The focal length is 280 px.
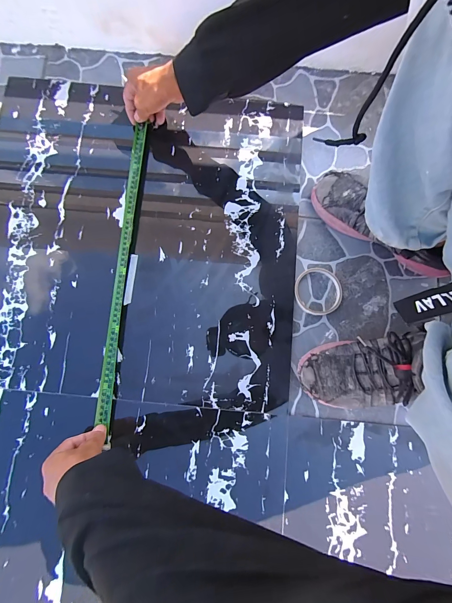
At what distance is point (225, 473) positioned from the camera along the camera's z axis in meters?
0.442

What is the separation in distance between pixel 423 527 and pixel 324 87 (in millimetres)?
819

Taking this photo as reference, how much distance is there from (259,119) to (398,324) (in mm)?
471

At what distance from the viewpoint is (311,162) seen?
547 mm

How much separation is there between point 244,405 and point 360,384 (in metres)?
0.186

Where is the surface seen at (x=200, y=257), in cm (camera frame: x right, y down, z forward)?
(-4.5, -7.9, 50.0)

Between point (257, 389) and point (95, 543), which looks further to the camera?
point (257, 389)

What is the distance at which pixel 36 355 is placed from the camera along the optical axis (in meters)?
0.467

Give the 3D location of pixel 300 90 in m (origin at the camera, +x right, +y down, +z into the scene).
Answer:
(0.154, -0.438, 0.577)

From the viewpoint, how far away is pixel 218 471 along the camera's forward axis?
44.3cm

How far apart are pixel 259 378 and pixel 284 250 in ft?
0.760

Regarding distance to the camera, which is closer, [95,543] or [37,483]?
[95,543]

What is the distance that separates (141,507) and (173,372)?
0.782 ft

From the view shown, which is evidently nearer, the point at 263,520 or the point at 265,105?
the point at 263,520

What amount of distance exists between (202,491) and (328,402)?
0.802 ft

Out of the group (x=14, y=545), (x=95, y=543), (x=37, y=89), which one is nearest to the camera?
(x=95, y=543)

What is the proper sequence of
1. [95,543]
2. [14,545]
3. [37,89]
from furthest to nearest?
[37,89] → [14,545] → [95,543]

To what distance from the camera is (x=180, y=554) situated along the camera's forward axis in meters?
0.177

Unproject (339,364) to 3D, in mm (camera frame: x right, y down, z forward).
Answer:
(180, 100, 440)

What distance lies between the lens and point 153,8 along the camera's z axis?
50.3 centimetres

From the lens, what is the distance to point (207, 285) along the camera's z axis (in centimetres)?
49.3

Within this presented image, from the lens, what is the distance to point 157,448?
443 millimetres

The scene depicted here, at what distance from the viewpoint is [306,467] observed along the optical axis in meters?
0.449
